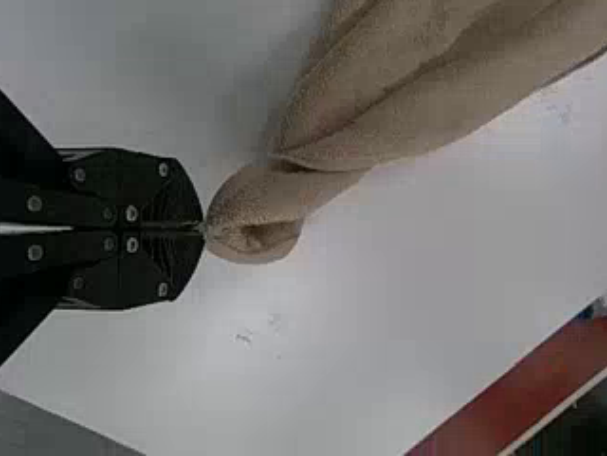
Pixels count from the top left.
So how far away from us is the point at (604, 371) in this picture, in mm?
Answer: 2471 mm
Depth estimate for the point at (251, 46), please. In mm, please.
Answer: 347 mm
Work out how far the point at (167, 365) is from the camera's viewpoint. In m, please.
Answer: 0.368 m
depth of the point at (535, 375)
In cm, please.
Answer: 219.5 cm
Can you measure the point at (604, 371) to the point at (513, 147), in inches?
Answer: 114.5 in
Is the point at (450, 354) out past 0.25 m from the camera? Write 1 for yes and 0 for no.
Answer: 1
